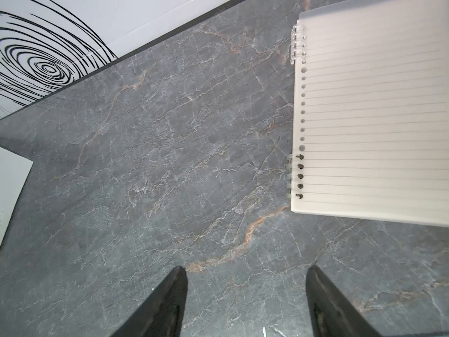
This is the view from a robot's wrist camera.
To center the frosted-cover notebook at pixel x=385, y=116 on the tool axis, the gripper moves 5 in to the right and 2 in up.
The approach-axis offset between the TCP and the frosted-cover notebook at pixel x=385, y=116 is 5 in.
